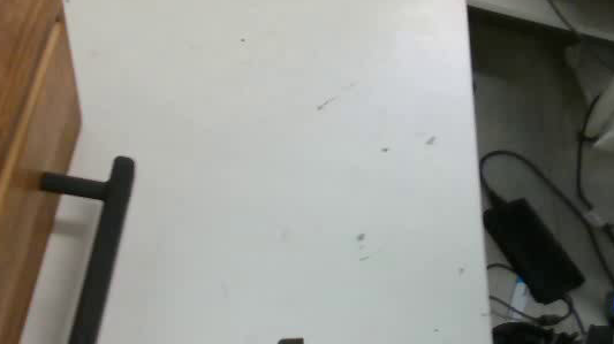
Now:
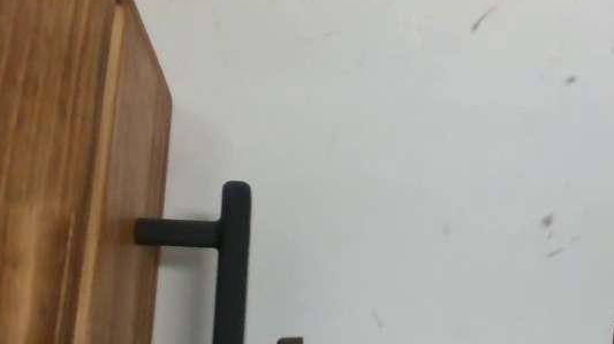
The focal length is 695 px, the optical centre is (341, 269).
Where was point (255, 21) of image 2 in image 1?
[156, 79]
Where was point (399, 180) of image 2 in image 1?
[253, 196]
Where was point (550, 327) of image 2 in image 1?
[355, 307]
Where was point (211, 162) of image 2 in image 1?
[106, 166]
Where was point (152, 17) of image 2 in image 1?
[75, 64]
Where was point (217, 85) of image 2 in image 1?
[119, 115]
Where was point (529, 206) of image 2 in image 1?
[348, 226]
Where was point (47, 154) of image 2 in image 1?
out of view
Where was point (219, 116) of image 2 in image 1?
[118, 136]
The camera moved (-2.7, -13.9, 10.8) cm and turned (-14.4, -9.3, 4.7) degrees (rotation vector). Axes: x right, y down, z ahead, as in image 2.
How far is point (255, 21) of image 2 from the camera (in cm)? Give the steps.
Same point in image 1: (156, 79)
Lens distortion: small
With the camera's turn undone = (156, 79) rotated by (14.4, 9.3, -4.7) degrees = (237, -104)
Shift in y = -104 - 21 = -125 px
Pixels from centre = -104 - 269 = -373 px
Depth = (focal length × move down - pixels from centre × move ahead) / shift = (695 × (-13.9) - (-373) × 10.8) / (-125) = (-9660.5 - (-4028.4)) / (-125) = -5632.1 / (-125) = 45.1 cm
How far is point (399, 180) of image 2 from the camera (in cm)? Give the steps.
Same point in image 1: (253, 196)
Lens distortion: small
With the camera's turn undone = (253, 196) rotated by (14.4, 9.3, -4.7) degrees = (351, 15)
Shift in y = 15 - 180 = -165 px
Pixels from centre = 15 - 269 = -254 px
Depth = (focal length × move down - pixels from centre × move ahead) / shift = (695 × (-13.9) - (-254) × 10.8) / (-165) = (-9660.5 - (-2743.2)) / (-165) = -6917.3 / (-165) = 41.9 cm
